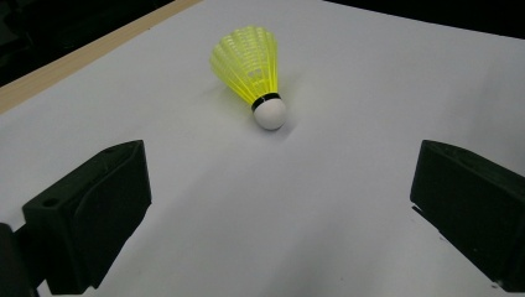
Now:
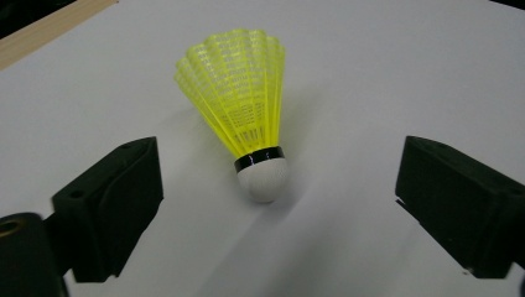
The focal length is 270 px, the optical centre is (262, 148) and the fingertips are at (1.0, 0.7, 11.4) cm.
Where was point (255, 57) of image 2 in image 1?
[261, 43]
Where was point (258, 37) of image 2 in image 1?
[261, 32]
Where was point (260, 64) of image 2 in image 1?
[264, 47]
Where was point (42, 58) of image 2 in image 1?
[100, 65]
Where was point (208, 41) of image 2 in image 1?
[233, 33]
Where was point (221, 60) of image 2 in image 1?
[241, 43]
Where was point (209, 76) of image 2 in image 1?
[235, 53]
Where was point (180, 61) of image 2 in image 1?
[215, 47]
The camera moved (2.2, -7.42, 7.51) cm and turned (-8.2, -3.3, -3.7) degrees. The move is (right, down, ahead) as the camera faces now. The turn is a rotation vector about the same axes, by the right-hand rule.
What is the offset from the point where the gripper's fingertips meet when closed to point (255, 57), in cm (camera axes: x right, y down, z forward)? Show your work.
Same point in image 1: (261, 43)
Lens distortion: small
Corrected for the turn = (261, 43) rotated by (8.2, 3.3, 3.7) degrees = (286, -4)
Shift in y = -4 − 57 = -61 px
Pixels from centre = -4 − 148 = -152 px
Depth = (focal length × move down − pixels from centre × move ahead) ÷ shift = (270 × (-7.42) − (-152) × 7.51) ÷ (-61) = (-2003.4 − (-1141.52)) ÷ (-61) = -861.88 ÷ (-61) = 14.1 cm
Right of the camera = (x − centre x) × depth ÷ focal length = (255 − 262) × 14.1 ÷ 270 = -0.4 cm
Down from the camera = (y − centre y) × depth ÷ focal length = (57 − 148) × 14.1 ÷ 270 = -4.8 cm
Offset = (right, down, depth) − fingertips = (-0.4, -4.8, 14.1) − (1.0, 0.7, 11.4) = (-1.4, -5.5, 2.7) cm
Is that point where the fingertips would close? no
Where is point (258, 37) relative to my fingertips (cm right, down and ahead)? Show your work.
Same point in image 1: (261, 32)
Lens distortion: small
Corrected for the turn = (261, 32) rotated by (8.2, 3.3, 3.7) degrees = (287, -17)
Shift in y = -17 − 37 = -54 px
Pixels from centre = -17 − 148 = -165 px
Depth = (focal length × move down − pixels from centre × move ahead) ÷ shift = (270 × (-7.42) − (-165) × 7.51) ÷ (-54) = (-2003.4 − (-1239.15)) ÷ (-54) = -764.25 ÷ (-54) = 14.2 cm
Right of the camera = (x − centre x) × depth ÷ focal length = (258 − 262) × 14.2 ÷ 270 = -0.2 cm
Down from the camera = (y − centre y) × depth ÷ focal length = (37 − 148) × 14.2 ÷ 270 = -5.8 cm
Offset = (right, down, depth) − fingertips = (-0.2, -5.8, 14.2) − (1.0, 0.7, 11.4) = (-1.2, -6.5, 2.8) cm
Is that point where the fingertips would close? no
